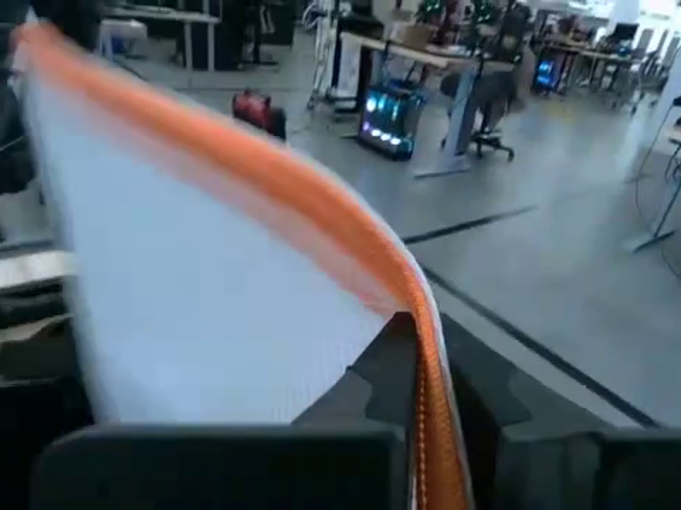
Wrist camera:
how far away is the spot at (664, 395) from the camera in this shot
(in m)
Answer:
From the viewpoint of this photo, the spot at (664, 395) is 1.80 metres away.
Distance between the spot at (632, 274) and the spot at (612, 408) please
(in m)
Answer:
The segment joining the spot at (632, 274) and the spot at (612, 408) has a length of 1.28 metres.
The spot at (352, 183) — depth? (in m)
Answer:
Seen from the camera, the spot at (352, 183) lies at a depth of 3.49 metres.
